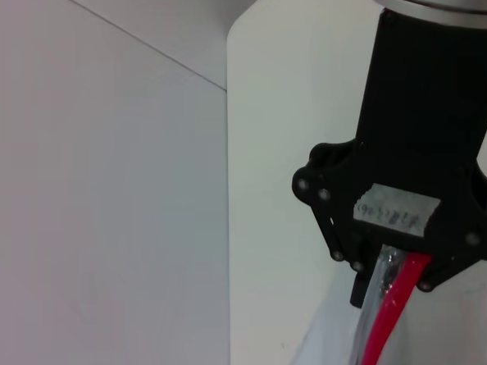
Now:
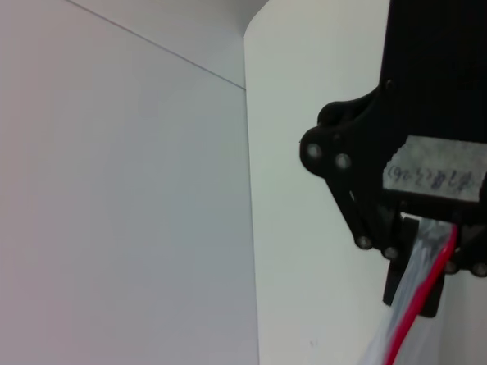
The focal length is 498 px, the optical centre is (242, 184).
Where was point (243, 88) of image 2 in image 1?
[225, 90]
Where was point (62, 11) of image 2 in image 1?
[52, 6]
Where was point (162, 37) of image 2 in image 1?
[149, 35]
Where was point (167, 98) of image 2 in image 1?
[151, 96]
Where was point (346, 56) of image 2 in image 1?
[326, 71]
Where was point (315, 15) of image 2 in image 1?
[298, 27]
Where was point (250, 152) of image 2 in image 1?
[228, 152]
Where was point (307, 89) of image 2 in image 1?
[287, 98]
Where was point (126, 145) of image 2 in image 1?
[110, 142]
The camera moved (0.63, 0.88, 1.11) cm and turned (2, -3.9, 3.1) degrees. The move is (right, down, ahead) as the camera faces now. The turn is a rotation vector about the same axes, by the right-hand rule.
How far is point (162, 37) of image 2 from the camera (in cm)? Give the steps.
In image 1: (149, 35)
Lens distortion: small
Without the rotation = (149, 35) rotated by (-2, 3.9, -3.1) degrees = (177, 59)
Shift in y = 59 - 37 = 22 px
Pixels from centre = 59 - 184 = -125 px
Depth = (focal length · move down - pixels from centre · move ahead) / shift = (498 · 0.88 - (-125) · 1.11) / 22 = (438.24 - (-138.75)) / 22 = 576.99 / 22 = 26.2 cm
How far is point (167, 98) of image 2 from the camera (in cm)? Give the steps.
In image 1: (151, 96)
Lens distortion: small
Without the rotation = (151, 96) rotated by (-2, 3.9, -3.1) degrees = (182, 119)
Shift in y = 119 - 98 = 21 px
Pixels from centre = 119 - 184 = -65 px
Depth = (focal length · move down - pixels from centre · move ahead) / shift = (498 · 0.88 - (-65) · 1.11) / 21 = (438.24 - (-72.15)) / 21 = 510.39 / 21 = 24.3 cm
